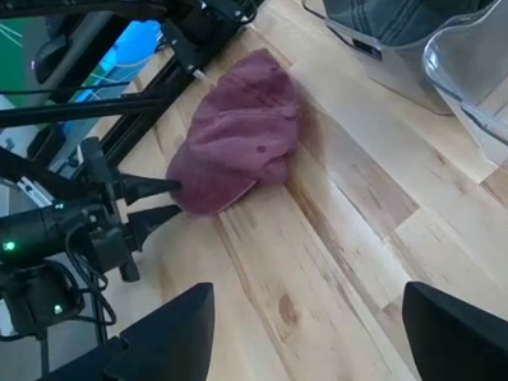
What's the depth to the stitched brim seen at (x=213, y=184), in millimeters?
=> 481
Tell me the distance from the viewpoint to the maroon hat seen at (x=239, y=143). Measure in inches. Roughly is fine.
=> 18
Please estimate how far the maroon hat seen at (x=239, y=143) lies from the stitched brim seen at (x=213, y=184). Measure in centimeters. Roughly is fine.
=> 6
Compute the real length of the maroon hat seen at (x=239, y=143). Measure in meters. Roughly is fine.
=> 0.19
